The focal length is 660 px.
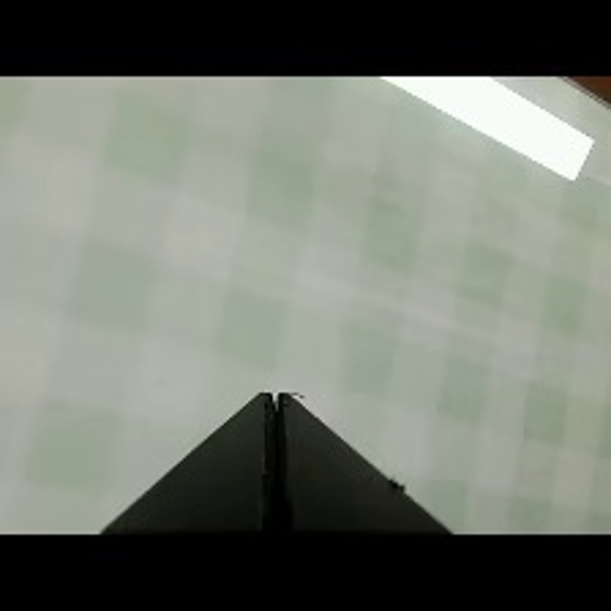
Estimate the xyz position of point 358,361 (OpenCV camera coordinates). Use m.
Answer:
(0.044, 0.027, 0.385)

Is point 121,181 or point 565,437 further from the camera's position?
point 565,437

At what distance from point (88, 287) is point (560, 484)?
0.348m

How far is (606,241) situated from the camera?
1.578 feet

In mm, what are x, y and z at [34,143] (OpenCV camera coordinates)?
(-116, -80, 302)

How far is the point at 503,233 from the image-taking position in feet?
1.430

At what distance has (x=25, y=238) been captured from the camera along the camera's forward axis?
11.89 inches

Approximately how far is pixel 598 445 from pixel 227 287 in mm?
309

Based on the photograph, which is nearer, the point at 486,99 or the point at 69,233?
the point at 69,233

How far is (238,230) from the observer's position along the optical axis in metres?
0.350

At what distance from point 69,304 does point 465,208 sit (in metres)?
0.252

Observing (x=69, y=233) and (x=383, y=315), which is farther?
(x=383, y=315)

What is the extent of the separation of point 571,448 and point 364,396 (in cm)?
18.1

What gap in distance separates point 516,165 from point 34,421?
340 millimetres

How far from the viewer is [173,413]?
1.098 feet

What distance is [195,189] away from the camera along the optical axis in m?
0.338

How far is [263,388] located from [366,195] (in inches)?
5.11

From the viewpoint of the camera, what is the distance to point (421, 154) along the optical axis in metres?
0.405

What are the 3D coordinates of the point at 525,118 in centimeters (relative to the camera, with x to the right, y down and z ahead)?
(16.3, -13.4, 44.4)

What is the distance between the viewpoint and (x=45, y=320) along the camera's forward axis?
1.006 feet

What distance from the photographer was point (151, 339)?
1.081 feet
